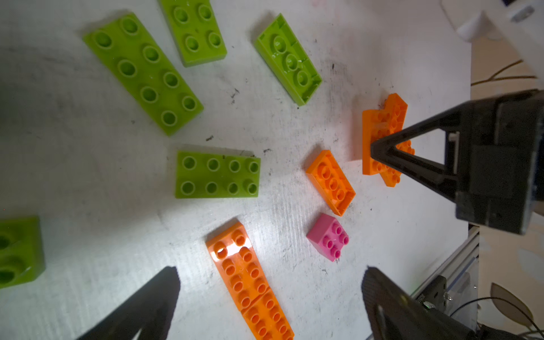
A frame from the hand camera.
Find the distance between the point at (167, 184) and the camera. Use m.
0.134 m

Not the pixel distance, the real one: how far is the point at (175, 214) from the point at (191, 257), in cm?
3.4 cm

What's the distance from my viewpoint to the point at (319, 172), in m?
0.188 m

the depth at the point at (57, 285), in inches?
4.3 in

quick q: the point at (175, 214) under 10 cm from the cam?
no

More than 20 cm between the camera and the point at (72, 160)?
no

